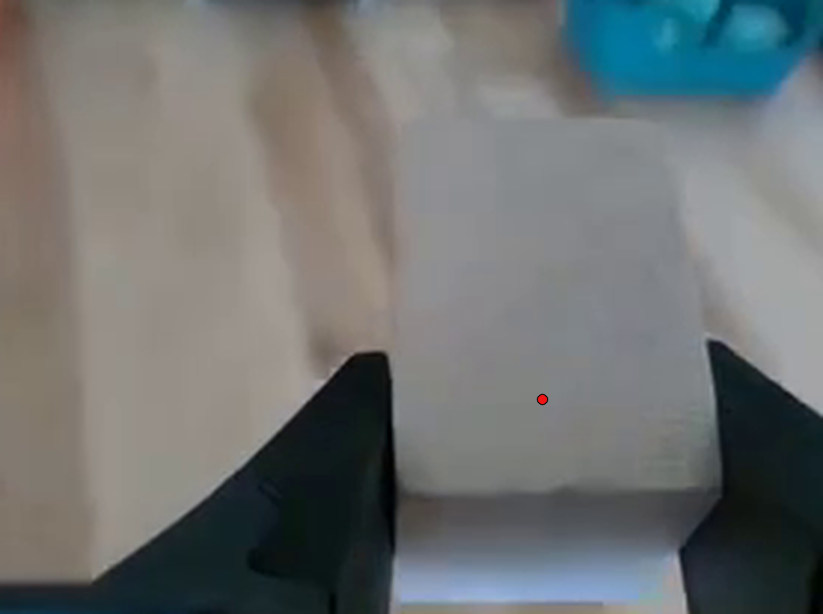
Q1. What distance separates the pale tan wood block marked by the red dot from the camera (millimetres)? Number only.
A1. 87

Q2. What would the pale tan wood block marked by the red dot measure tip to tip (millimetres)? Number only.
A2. 51

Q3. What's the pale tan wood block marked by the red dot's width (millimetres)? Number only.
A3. 29

